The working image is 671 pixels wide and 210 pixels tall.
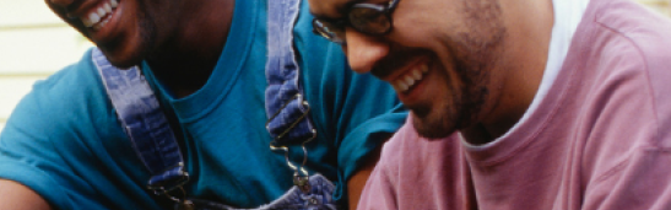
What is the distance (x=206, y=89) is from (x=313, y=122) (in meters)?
0.21

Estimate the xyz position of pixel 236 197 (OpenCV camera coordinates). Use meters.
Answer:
(-0.18, 0.17, 2.04)

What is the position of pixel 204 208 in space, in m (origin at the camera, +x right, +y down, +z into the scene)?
(-0.24, 0.19, 2.10)

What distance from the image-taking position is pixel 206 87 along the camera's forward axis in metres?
1.99

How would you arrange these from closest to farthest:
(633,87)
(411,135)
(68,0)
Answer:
(633,87) < (411,135) < (68,0)

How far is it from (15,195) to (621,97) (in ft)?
3.91

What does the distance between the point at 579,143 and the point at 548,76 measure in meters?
0.11

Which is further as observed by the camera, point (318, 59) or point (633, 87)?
point (318, 59)

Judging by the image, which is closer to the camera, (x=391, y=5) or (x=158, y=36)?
(x=391, y=5)

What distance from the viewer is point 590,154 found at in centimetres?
120

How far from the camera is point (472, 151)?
138 centimetres

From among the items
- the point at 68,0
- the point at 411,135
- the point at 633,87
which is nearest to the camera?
the point at 633,87

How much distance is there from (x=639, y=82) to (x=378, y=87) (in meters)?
0.77

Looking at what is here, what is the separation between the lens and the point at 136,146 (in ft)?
6.71

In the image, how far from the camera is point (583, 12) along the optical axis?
1306 millimetres

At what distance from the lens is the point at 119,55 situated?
6.30 ft

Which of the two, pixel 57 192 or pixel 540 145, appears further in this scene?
pixel 57 192

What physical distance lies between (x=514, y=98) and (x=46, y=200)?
101cm

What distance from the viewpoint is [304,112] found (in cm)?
190

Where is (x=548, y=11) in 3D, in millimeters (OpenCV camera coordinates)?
(247, -108, 1342)

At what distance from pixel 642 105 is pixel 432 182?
0.43 m

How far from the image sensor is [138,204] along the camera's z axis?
218 cm

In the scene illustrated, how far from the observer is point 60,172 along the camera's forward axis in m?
2.05
